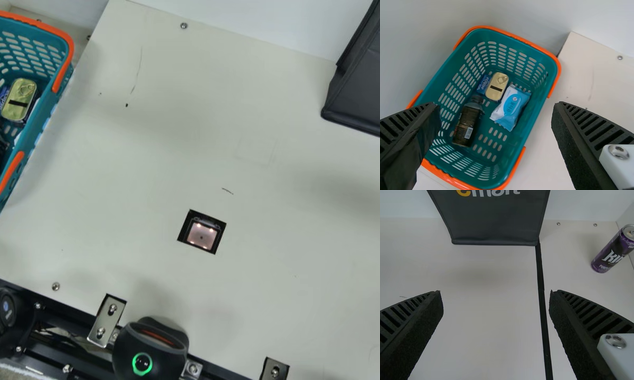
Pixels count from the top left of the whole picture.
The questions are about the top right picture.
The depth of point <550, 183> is 35.7 cm.
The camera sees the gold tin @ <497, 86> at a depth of 53.1 cm.
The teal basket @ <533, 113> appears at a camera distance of 35.5 cm.
